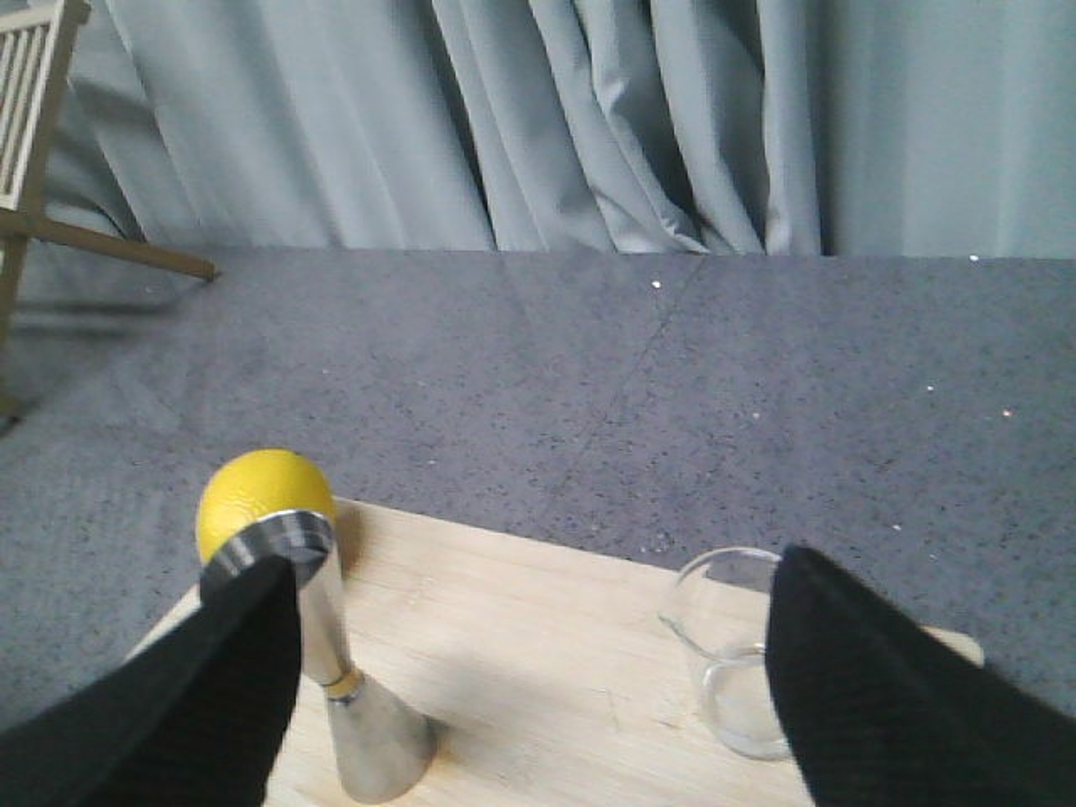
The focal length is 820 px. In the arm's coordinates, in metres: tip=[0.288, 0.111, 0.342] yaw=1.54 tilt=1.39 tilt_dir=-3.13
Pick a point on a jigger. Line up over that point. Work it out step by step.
Jigger: at (382, 740)
Going straight down, the gripper lands: below the image
Offset right in the image ≈ -0.111 m
Offset up in the image ≈ 0.118 m
Image right, in the arm's axes = (cos(yaw), sin(yaw)) = (cos(1.54), sin(1.54)) = (0.031, 1.000)
Image up, in the arm's axes = (-sin(yaw), cos(yaw)) = (-1.000, 0.031)
Move = offset right × image right + offset up × image up = -0.111 × (0.031, 1.000) + 0.118 × (-1.000, 0.031) = (-0.121, -0.107) m
Goal = tip + move = (0.288, 0.111) + (-0.121, -0.107) = (0.167, 0.004) m
Length of the move = √((-0.121)² + (-0.107)²) = 0.162 m
Lined up already (within 0.02 m)? 0.162 ≥ 0.02, so no
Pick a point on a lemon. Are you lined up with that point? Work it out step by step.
Lemon: at (263, 483)
Going straight down, the gripper lands: below the image
Offset right in the image ≈ -0.173 m
Offset up in the image ≈ 0.241 m
Image right, in the arm's axes = (cos(yaw), sin(yaw)) = (cos(1.54), sin(1.54)) = (0.031, 1.000)
Image up, in the arm's axes = (-sin(yaw), cos(yaw)) = (-1.000, 0.031)
Move = offset right × image right + offset up × image up = -0.173 × (0.031, 1.000) + 0.241 × (-1.000, 0.031) = (-0.246, -0.166) m
Goal = tip + move = (0.288, 0.111) + (-0.246, -0.166) = (0.042, -0.055) m
Length of the move = √((-0.246)² + (-0.166)²) = 0.297 m
Lined up (within 0.02 m)? 0.297 ≥ 0.02, so no
